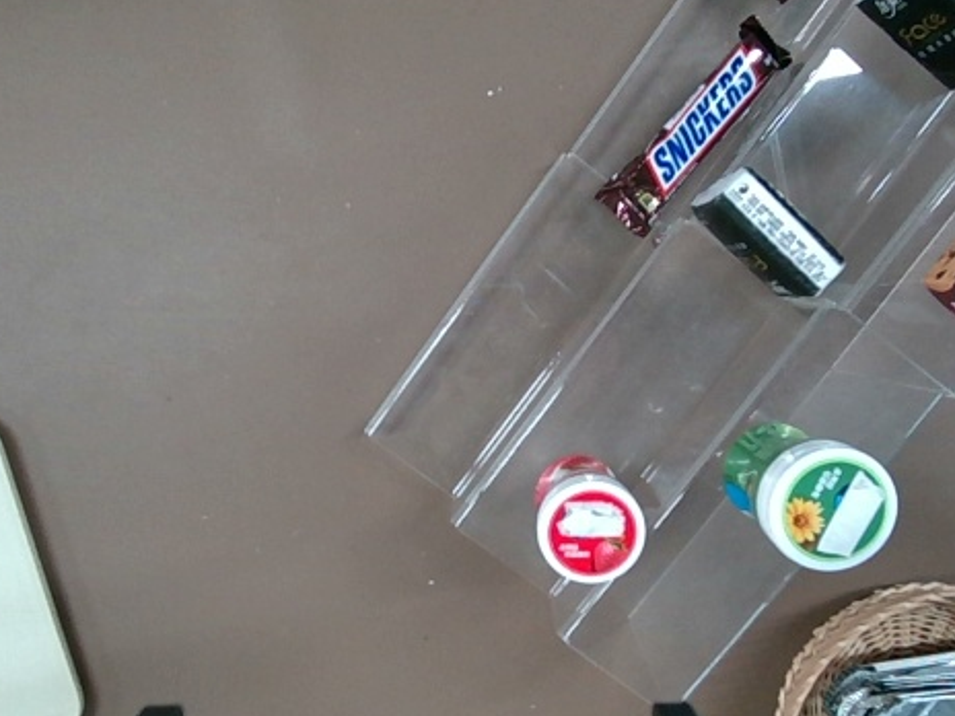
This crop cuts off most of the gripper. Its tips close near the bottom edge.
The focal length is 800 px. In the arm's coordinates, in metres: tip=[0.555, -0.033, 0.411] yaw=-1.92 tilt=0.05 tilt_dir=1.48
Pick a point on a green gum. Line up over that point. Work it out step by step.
Green gum: pixel (814, 498)
Where the gripper would land: (491, 428)
Offset right in the image ≈ 0.144 m
Offset up in the image ≈ -0.002 m
Image right, in the arm's axes = (cos(yaw), sin(yaw)) = (cos(-1.92), sin(-1.92)) = (-0.342, -0.940)
Image up, in the arm's axes = (-sin(yaw), cos(yaw)) = (0.940, -0.342)
Move = offset right × image right + offset up × image up = 0.144 × (-0.342, -0.940) + (-0.002) × (0.940, -0.342) = (-0.051, -0.135) m
Goal = tip + move = (0.555, -0.033) + (-0.051, -0.135) = (0.504, -0.168) m
Length of the move = √((-0.051)² + (-0.135)²) = 0.144 m
Lined up to begin with (within 0.02 m)? 0.144 ≥ 0.02, so no
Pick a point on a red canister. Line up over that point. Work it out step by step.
Red canister: pixel (589, 521)
Where the gripper would land: (491, 428)
Offset right in the image ≈ 0.055 m
Offset up in the image ≈ -0.026 m
Image right, in the arm's axes = (cos(yaw), sin(yaw)) = (cos(-1.92), sin(-1.92)) = (-0.342, -0.940)
Image up, in the arm's axes = (-sin(yaw), cos(yaw)) = (0.940, -0.342)
Move = offset right × image right + offset up × image up = 0.055 × (-0.342, -0.940) + (-0.026) × (0.940, -0.342) = (-0.043, -0.043) m
Goal = tip + move = (0.555, -0.033) + (-0.043, -0.043) = (0.512, -0.076) m
Length of the move = √((-0.043)² + (-0.043)²) = 0.061 m
Lined up to begin with (within 0.02 m)? 0.061 ≥ 0.02, so no
